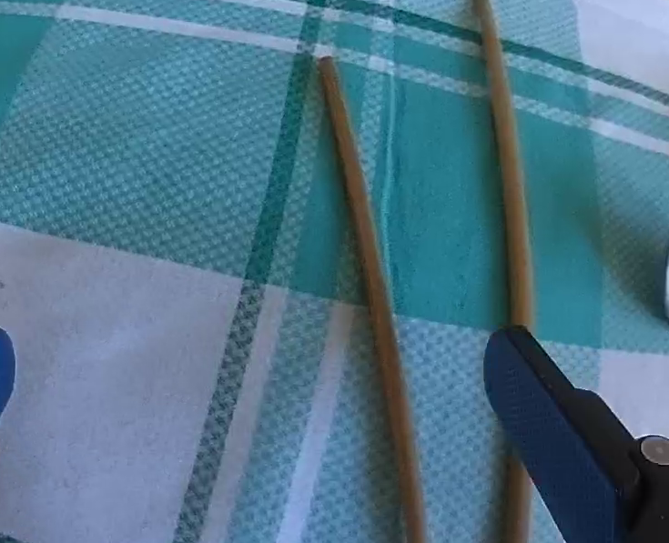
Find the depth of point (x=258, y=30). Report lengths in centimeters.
Its depth is about 15.6 cm.
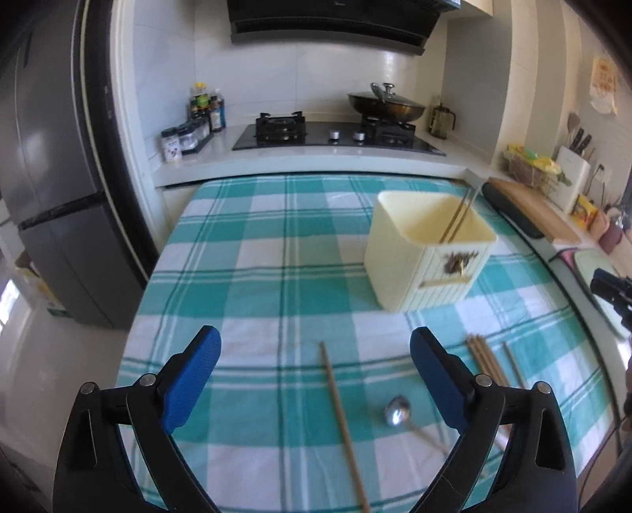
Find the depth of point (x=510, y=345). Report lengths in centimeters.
Its depth is about 27.0 cm.
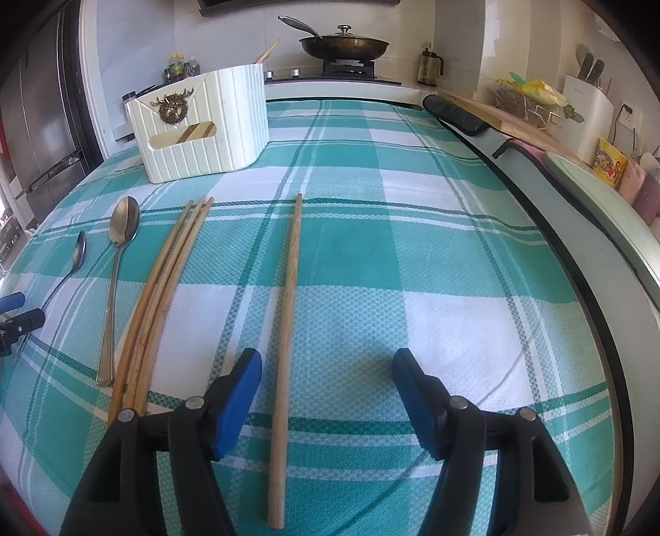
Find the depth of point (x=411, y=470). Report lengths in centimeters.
Its depth is about 8.4 cm.
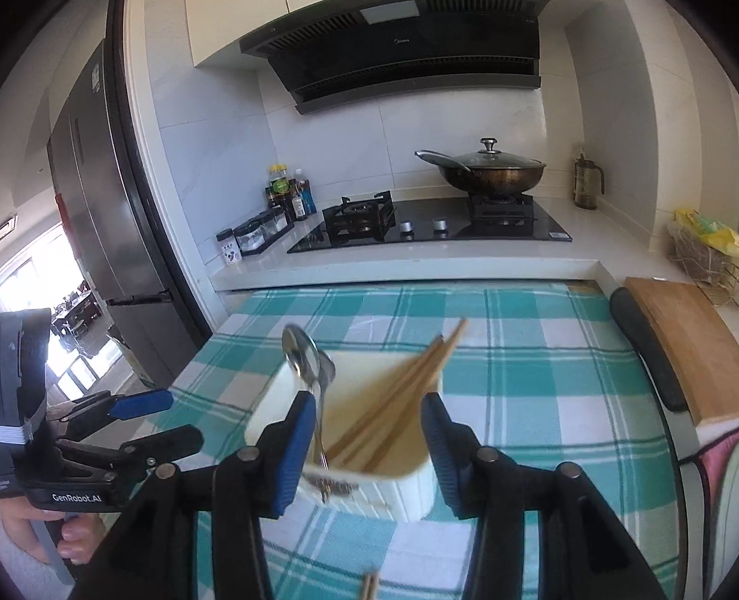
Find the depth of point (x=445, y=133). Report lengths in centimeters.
Its depth is about 91.1 cm.
